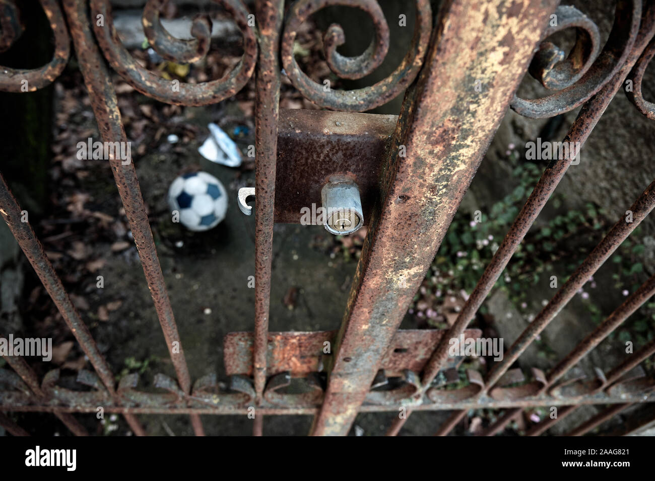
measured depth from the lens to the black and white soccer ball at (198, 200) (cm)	194.5
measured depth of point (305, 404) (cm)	101.5
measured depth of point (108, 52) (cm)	54.2
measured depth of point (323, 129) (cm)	66.0
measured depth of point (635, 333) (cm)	133.9
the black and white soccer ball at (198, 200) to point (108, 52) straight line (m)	1.425
